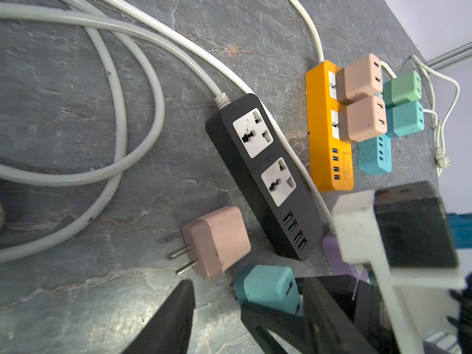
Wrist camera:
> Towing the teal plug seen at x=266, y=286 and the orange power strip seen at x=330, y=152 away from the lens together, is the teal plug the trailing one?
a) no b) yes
b
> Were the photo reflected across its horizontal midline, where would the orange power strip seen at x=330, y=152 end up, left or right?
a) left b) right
b
